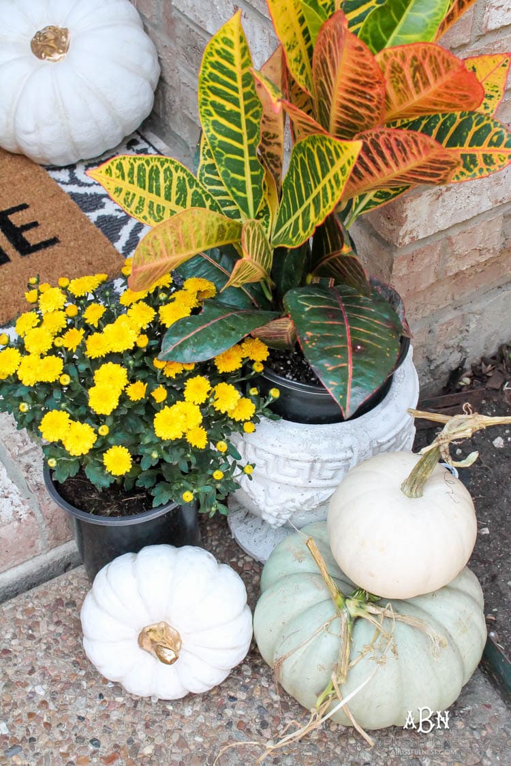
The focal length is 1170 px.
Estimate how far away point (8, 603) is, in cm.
166.3
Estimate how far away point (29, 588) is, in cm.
172.8
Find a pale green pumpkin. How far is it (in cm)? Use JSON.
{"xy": [405, 656], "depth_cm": 143.4}
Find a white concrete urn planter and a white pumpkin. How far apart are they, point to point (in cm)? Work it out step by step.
White concrete urn planter: at (313, 464), depth ≈ 153.3 cm
White pumpkin: at (167, 622), depth ≈ 149.6 cm
Gap across the image ≈ 27.5 cm
Depth gap = 153.3 − 149.6 = 3.7 cm
Distance = √(gap across the image² + depth gap²) = √(27.5² + 3.7²) = 27.7 cm
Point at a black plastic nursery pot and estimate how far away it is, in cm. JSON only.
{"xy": [125, 530], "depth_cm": 155.3}
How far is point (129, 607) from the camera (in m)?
1.493
